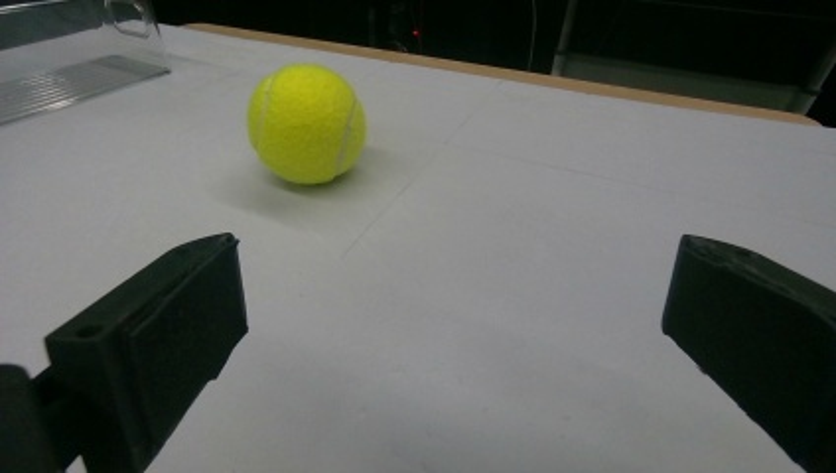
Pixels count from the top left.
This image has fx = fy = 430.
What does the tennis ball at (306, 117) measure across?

6.1cm

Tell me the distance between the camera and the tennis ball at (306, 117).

21.5cm

